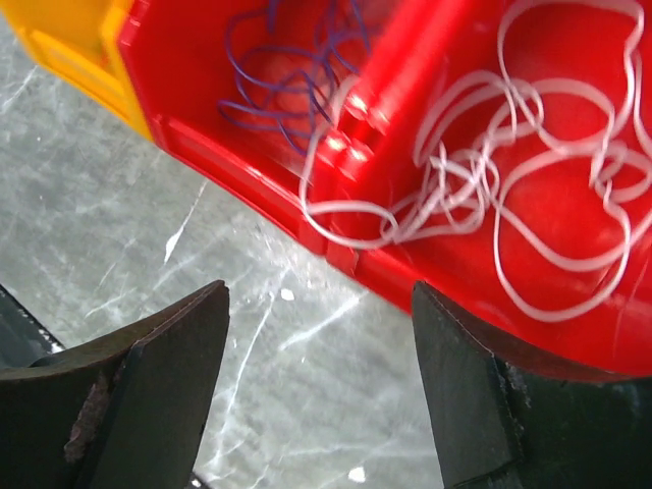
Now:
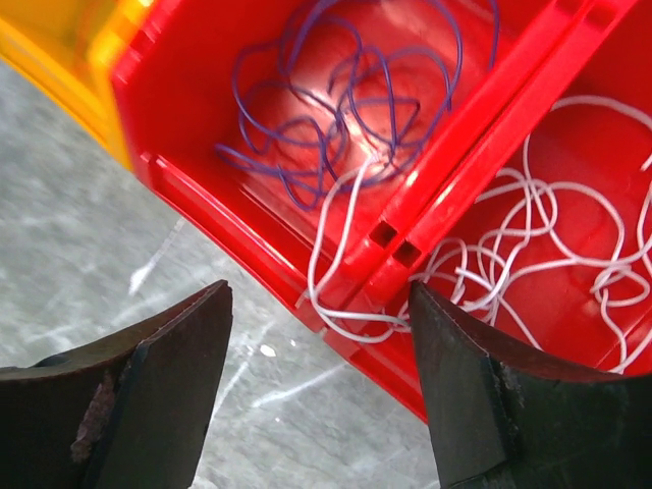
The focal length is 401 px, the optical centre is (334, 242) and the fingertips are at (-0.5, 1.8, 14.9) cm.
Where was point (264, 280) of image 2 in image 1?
[270, 215]
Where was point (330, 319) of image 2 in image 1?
[323, 227]
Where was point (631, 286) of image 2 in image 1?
[631, 174]
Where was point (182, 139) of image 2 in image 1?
[190, 104]
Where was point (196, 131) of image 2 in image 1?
[201, 97]
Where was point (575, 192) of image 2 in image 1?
[559, 87]
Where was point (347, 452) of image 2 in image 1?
[371, 385]
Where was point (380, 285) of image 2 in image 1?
[352, 173]
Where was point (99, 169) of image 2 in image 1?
[132, 155]
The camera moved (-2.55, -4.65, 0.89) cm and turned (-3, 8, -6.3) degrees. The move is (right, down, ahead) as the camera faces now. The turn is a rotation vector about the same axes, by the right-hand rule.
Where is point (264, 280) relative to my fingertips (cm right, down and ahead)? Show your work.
In image 1: (270, 215)
Lens distortion: small
Without the rotation = (270, 215) rotated by (3, -8, 6.3) degrees = (215, 182)
Parallax in y = 182 - 280 = -98 px
Pixels from centre = 182 - 242 = -60 px
Depth = (focal length * move down - pixels from centre * move ahead) / parallax = (401 * (-4.65) - (-60) * 0.89) / (-98) = (-1864.65 - (-53.4)) / (-98) = -1811.25 / (-98) = 18.5 cm
Right of the camera = (x - centre x) * depth / focal length = (264 - 334) * 18.5 / 401 = -3.2 cm
Down from the camera = (y - centre y) * depth / focal length = (280 - 242) * 18.5 / 401 = 1.8 cm
Offset = (right, down, depth) - fingertips = (-3.2, 1.8, 18.5) - (-0.5, 1.8, 14.9) = (-2.7, 0.0, 3.6) cm
Between the fingers? no
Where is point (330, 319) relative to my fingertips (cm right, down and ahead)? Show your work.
In image 1: (323, 227)
Lens distortion: small
Without the rotation = (323, 227) rotated by (3, -8, 6.3) degrees = (269, 201)
Parallax in y = 201 - 319 = -118 px
Pixels from centre = 201 - 242 = -41 px
Depth = (focal length * move down - pixels from centre * move ahead) / parallax = (401 * (-4.65) - (-41) * 0.89) / (-118) = (-1864.65 - (-36.49)) / (-118) = -1828.16 / (-118) = 15.5 cm
Right of the camera = (x - centre x) * depth / focal length = (330 - 334) * 15.5 / 401 = -0.2 cm
Down from the camera = (y - centre y) * depth / focal length = (319 - 242) * 15.5 / 401 = 3.0 cm
Offset = (right, down, depth) - fingertips = (-0.2, 3.0, 15.5) - (-0.5, 1.8, 14.9) = (0.3, 1.2, 0.6) cm
Between the fingers? maybe
